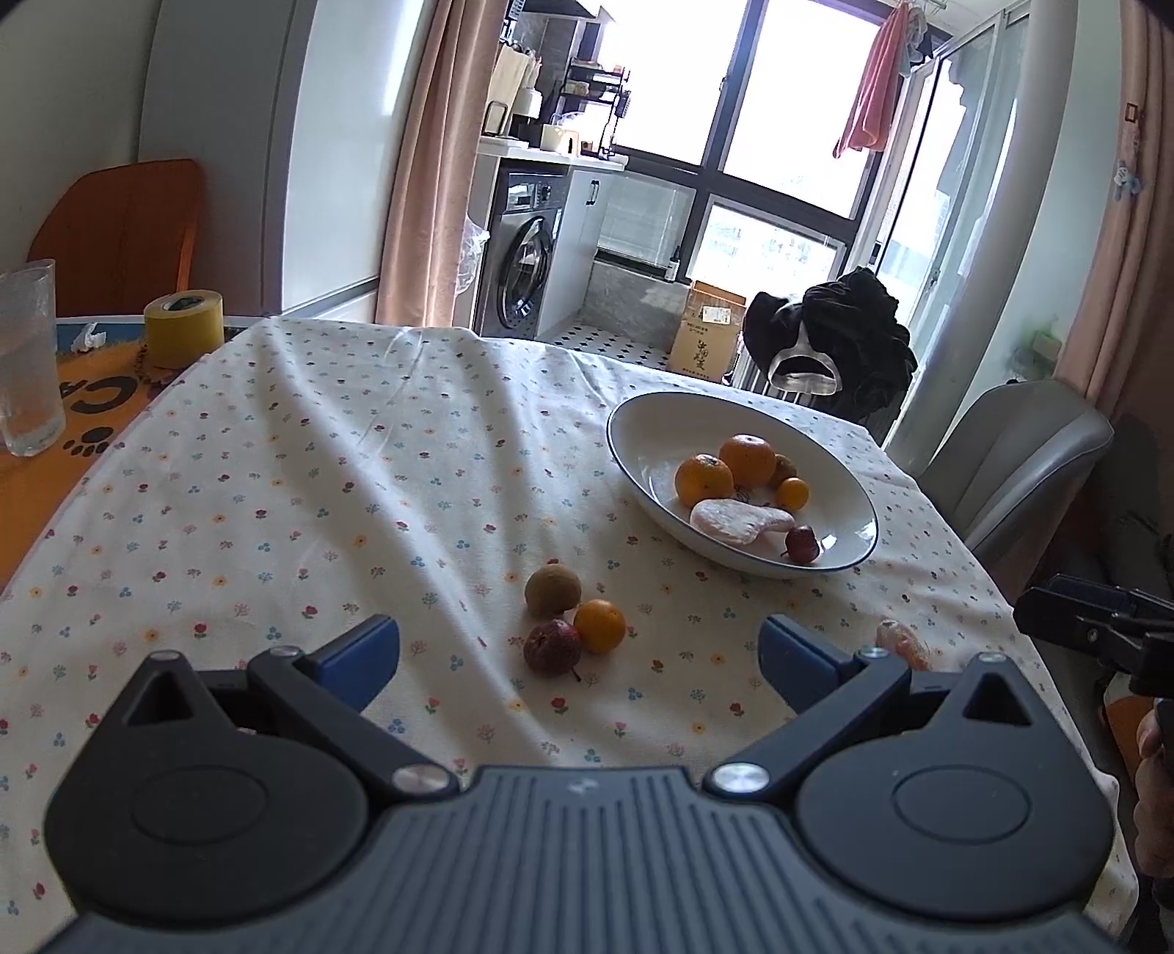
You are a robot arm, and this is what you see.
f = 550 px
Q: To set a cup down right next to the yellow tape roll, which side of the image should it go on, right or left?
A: left
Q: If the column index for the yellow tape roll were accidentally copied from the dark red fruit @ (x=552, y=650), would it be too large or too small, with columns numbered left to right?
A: too large
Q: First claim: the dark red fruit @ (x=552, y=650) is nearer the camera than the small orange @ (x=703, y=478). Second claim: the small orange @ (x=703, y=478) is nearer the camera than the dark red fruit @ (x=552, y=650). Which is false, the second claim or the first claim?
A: the second claim
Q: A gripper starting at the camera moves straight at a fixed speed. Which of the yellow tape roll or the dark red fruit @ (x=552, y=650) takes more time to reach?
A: the yellow tape roll
